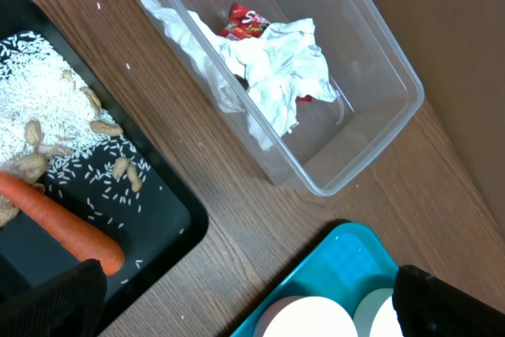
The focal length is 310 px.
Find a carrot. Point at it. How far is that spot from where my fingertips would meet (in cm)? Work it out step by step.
Where the fingertips would meet: pixel (248, 277), depth: about 9.5 cm
Carrot: pixel (86, 242), depth: about 26.4 cm
Forward = object depth - fingertip depth = 26.4 - 9.5 = 16.9 cm
Right of the fingertips: about -14.3 cm
Down from the fingertips: about 3.0 cm
Straight-line distance = sqrt(forward^2 + right^2 + down^2) = sqrt(16.9^2 + (-14.3)^2 + 3.0^2) = 22.3 cm
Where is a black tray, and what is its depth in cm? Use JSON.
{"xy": [9, 261], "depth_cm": 26.5}
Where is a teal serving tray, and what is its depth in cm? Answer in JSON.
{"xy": [348, 268], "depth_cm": 39.4}
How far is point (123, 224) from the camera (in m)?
0.302
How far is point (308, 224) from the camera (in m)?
0.380
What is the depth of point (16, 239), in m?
0.268
